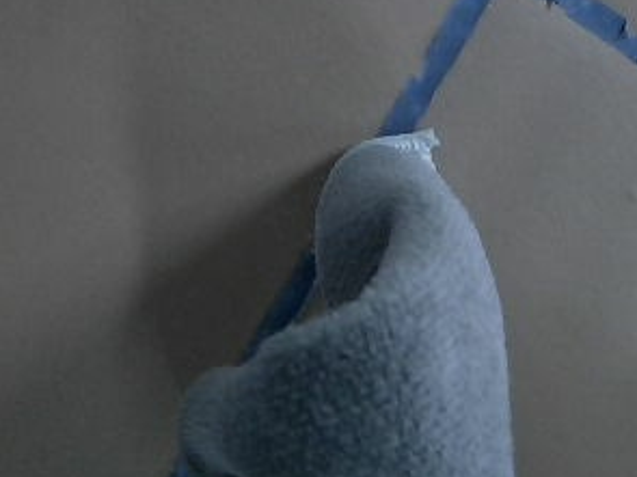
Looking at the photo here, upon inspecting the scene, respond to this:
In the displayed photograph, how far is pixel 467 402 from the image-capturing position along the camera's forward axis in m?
0.163

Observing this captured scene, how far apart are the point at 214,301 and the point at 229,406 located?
0.127m

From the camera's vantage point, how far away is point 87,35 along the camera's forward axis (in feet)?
0.940

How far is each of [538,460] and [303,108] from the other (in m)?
0.138

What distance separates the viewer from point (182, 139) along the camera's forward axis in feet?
0.966

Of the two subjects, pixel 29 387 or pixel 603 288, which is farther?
pixel 603 288

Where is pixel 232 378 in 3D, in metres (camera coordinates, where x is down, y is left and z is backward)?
(0.025, 0.015, -0.181)

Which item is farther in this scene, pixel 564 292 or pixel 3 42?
pixel 564 292

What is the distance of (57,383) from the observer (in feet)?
0.981

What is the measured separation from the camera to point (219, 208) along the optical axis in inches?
11.77

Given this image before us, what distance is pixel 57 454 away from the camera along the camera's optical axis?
0.302 meters

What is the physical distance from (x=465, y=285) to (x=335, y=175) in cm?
11.3

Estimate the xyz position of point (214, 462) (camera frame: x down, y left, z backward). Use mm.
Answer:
(40, 18, -182)

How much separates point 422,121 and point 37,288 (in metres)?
0.122

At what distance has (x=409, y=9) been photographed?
29.9 centimetres

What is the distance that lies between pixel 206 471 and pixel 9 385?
13.0 centimetres

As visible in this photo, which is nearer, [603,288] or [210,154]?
[210,154]

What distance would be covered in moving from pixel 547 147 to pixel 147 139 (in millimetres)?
123

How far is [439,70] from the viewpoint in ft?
0.995

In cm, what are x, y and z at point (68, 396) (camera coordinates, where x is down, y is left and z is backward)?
(4.6, 7.2, -30.0)

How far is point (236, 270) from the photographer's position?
11.90 inches
